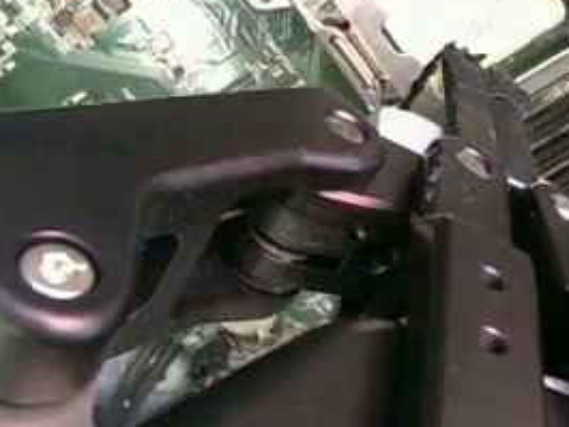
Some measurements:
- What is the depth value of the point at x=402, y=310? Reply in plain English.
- 93 mm from the camera.
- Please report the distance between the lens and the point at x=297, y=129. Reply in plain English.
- 106 mm or so.
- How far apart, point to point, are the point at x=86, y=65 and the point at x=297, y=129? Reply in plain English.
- Around 155 mm.
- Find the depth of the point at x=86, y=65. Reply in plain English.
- It's 246 mm away.
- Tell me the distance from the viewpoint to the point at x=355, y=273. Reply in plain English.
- 115 mm, roughly.
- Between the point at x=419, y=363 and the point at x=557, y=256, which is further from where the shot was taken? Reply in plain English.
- The point at x=557, y=256 is further away.
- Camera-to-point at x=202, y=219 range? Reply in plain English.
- I'd estimate 96 mm.
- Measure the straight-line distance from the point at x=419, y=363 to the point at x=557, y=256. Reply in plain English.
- 40 mm
